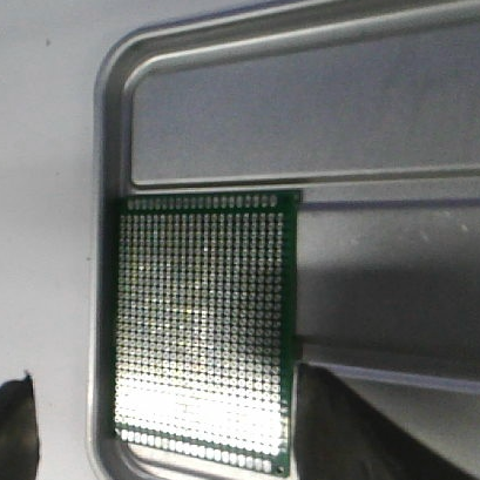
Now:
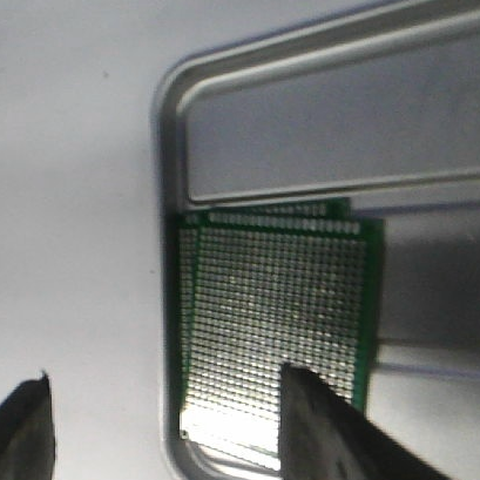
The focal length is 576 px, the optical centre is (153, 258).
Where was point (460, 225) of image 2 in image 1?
[413, 225]
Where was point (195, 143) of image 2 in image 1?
[142, 123]
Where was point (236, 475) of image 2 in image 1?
[167, 478]
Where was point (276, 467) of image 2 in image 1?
[212, 470]
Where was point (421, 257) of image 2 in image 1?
[372, 257]
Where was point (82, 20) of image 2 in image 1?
out of view
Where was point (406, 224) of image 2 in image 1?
[358, 220]
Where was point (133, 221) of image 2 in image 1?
[71, 203]
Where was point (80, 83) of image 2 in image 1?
[19, 50]
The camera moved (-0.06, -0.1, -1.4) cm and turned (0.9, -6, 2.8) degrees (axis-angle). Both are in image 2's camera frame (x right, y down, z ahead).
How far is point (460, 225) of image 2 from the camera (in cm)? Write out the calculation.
Same point in image 1: (413, 225)
Lens distortion: small
With the camera's turn undone = (413, 225) rotated by (-0.9, 6, -2.8) degrees = (487, 218)
Shift in x = 487 − 460 = 27 px
Pixels from centre = 487 − 153 = 334 px
Depth = (focal length × move right − pixels from centre × move ahead) / shift = (576 × (-0.06) − 334 × (-1.4)) / 27 = (-34.56 − (-467.6)) / 27 = 433.04 / 27 = 16.0 cm
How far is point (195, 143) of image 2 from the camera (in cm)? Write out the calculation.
Same point in image 1: (142, 123)
Lens distortion: small
With the camera's turn undone = (142, 123) rotated by (-0.9, 6, -2.8) degrees = (196, 131)
Shift in y = 131 − 143 = -12 px
Pixels from centre = 131 − 258 = -127 px
Depth = (focal length × move down − pixels from centre × move ahead) / shift = (576 × (-0.1) − (-127) × (-1.4)) / (-12) = (-57.6 − 177.8) / (-12) = -235.4 / (-12) = 19.6 cm
